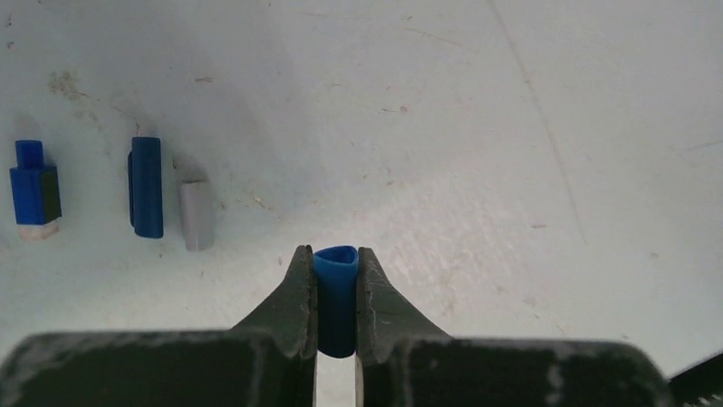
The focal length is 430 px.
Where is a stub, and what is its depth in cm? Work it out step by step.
Position in the image: (33, 190)
Edges: (30, 140), (40, 239)
Apparent span = √((40 − 30)² + (239 − 140)²) = 100 px
True span ≈ 4.0 cm
Depth = focal length × true span ÷ apparent span = 430 × 4.0 ÷ 100 = 17.2 cm
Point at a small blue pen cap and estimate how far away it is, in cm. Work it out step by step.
Position in the image: (335, 299)
Edges: (335, 247), (335, 357)
Apparent span = 357 − 247 = 110 px
True span ≈ 3.1 cm
Depth = focal length × true span ÷ apparent span = 430 × 3.1 ÷ 110 = 12.1 cm
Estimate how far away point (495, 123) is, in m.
0.189
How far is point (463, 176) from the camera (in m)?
0.193
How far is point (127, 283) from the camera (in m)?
0.191
